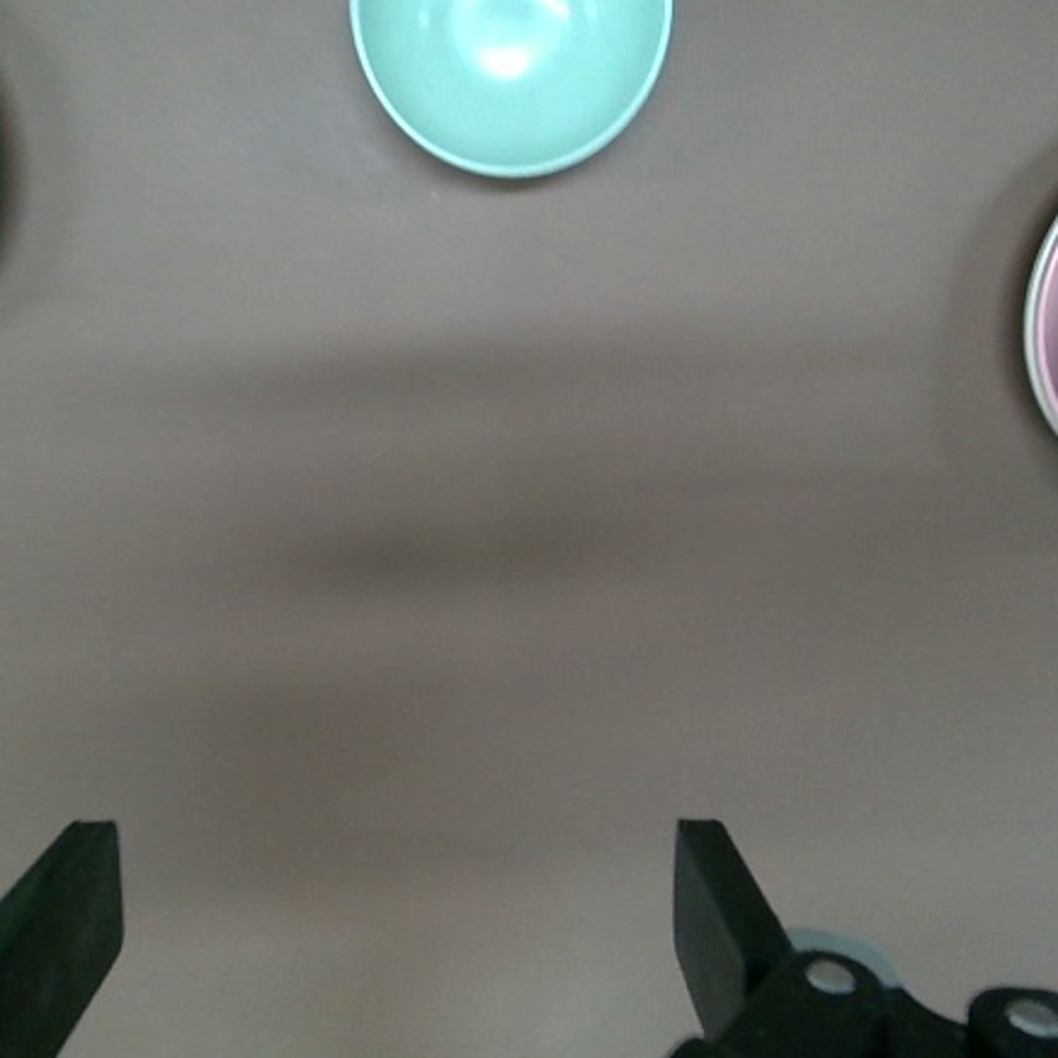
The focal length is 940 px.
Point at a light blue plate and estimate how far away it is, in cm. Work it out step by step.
Location: (508, 13)
Edge pixels: (355, 35), (668, 35)
Apparent span = 668 - 355 = 313 px
Physical span ≈ 13.4 cm
Depth = focal length · physical span / apparent span = 940 · 13.4 / 313 = 40.2 cm
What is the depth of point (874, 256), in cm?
47.3
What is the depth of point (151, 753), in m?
0.540
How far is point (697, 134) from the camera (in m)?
0.456
